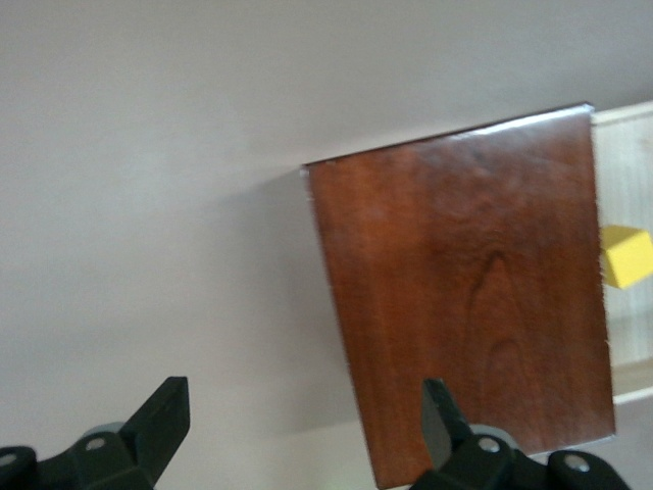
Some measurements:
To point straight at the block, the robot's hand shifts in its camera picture up.
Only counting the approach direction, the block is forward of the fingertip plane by 27.1cm.
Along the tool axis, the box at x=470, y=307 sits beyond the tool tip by 21.2cm.
